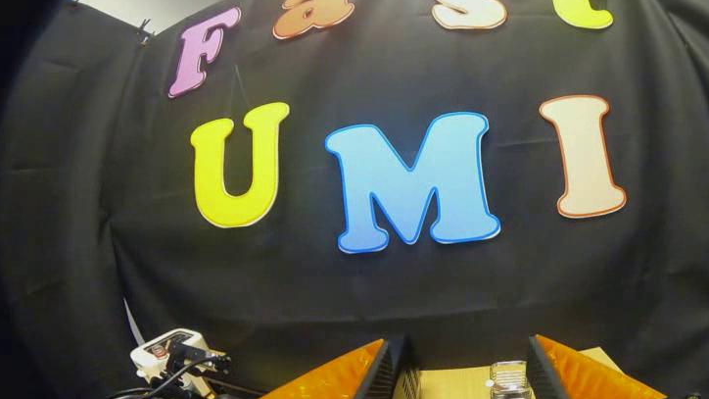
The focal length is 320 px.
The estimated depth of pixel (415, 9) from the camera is 63.4 cm.
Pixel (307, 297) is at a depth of 69.8 cm.
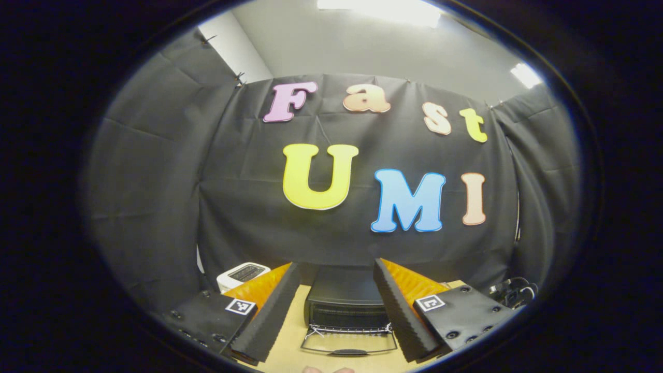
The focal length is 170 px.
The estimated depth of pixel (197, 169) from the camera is 67.4 cm.
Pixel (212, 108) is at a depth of 69.5 cm.
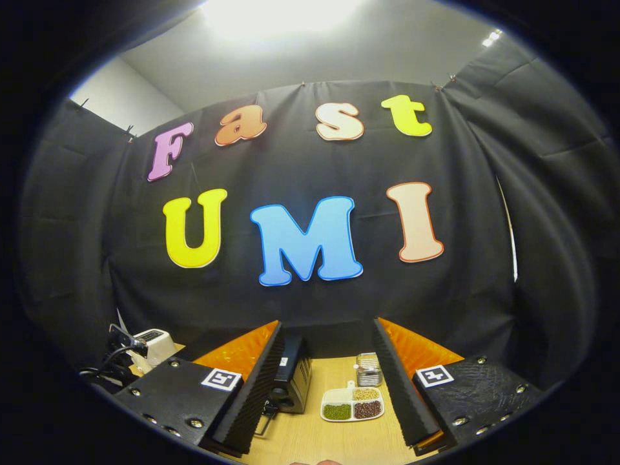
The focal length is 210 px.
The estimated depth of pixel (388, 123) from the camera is 68.4 cm.
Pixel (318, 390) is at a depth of 44.0 cm.
